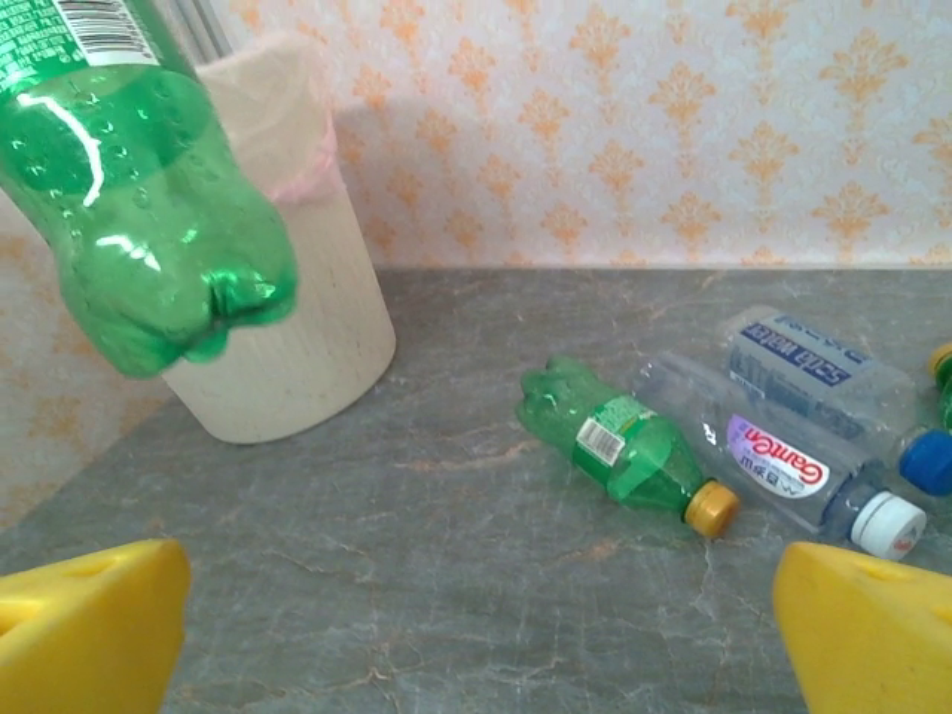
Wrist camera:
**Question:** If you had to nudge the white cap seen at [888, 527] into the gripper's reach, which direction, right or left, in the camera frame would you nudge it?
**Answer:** left

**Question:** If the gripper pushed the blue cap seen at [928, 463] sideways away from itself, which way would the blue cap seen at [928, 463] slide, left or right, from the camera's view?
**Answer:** right

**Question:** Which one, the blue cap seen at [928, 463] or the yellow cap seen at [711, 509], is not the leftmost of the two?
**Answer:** the blue cap

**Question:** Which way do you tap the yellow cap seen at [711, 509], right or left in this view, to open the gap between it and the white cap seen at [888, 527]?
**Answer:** left

